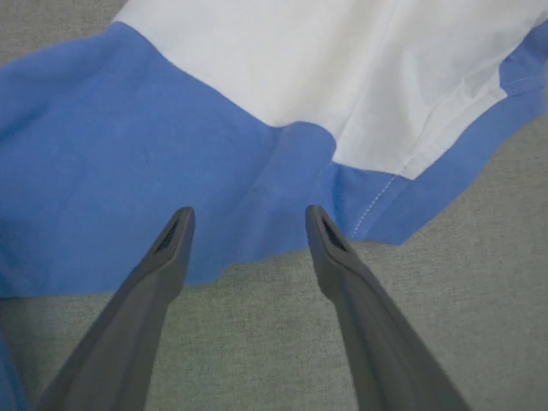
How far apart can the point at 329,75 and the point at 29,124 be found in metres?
0.16

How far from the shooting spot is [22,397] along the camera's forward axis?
0.12m

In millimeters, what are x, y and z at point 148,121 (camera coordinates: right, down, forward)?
(-64, -44, 136)

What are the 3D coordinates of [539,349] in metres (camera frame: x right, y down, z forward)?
(0.153, 0.083, 0.173)

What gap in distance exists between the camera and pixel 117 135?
0.13m

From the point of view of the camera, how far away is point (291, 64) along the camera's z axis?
15.9 centimetres

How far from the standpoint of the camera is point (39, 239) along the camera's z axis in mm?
121

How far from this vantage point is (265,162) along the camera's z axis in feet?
0.49

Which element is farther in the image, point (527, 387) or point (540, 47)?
point (540, 47)

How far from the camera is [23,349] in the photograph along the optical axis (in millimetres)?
122

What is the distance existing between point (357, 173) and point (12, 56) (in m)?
0.20

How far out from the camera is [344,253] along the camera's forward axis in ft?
0.30

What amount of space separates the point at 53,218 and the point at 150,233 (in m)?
0.05

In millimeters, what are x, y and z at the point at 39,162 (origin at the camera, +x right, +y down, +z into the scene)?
(-114, -21, 121)

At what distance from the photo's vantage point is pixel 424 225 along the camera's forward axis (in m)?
0.17

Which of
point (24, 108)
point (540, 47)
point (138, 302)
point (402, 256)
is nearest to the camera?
point (138, 302)

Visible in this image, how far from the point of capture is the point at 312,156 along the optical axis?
5.74 inches

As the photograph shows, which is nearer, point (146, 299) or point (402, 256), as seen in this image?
point (146, 299)

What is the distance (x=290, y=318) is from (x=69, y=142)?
0.14 meters

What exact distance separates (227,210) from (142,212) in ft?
0.14

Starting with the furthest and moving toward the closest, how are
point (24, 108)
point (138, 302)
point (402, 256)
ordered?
point (402, 256), point (24, 108), point (138, 302)

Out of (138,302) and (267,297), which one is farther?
(267,297)

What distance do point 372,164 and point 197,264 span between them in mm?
108
